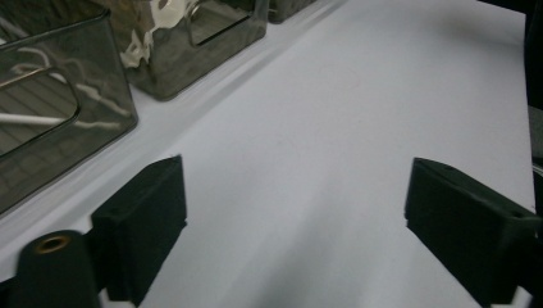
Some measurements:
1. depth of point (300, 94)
Maybe 239 mm.
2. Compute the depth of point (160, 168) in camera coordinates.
Roughly 87 mm from the viewpoint.
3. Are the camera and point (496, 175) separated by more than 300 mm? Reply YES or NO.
NO
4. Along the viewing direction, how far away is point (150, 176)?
Point (150, 176) sits about 82 mm away.
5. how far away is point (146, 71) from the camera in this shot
Around 195 mm.
